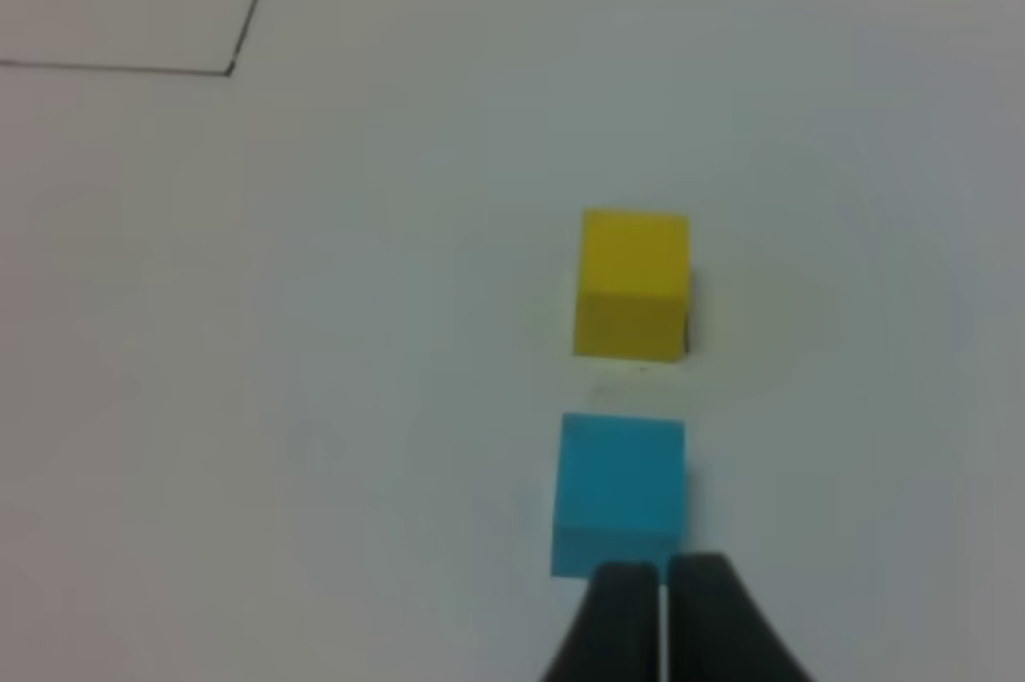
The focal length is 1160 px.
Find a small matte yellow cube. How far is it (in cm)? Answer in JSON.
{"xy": [633, 303], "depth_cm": 40.6}
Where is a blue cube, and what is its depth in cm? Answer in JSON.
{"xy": [620, 494], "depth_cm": 35.5}
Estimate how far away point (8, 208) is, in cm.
45.8
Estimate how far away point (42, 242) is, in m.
0.449
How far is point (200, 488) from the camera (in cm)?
39.0
